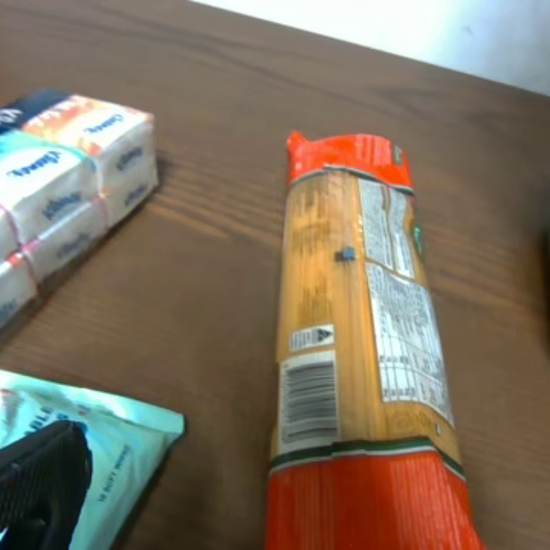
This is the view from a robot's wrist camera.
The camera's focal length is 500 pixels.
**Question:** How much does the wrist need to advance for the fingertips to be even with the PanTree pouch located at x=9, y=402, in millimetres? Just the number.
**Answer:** 61

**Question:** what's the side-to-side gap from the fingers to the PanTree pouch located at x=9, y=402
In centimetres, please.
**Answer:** left by 10.7

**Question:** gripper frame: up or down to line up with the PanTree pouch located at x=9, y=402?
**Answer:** down

